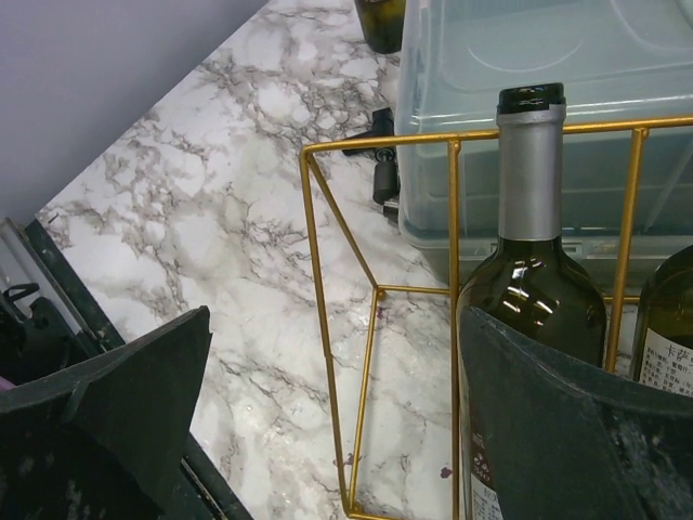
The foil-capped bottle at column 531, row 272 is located 10.6 cm from the end effector's fingertips.
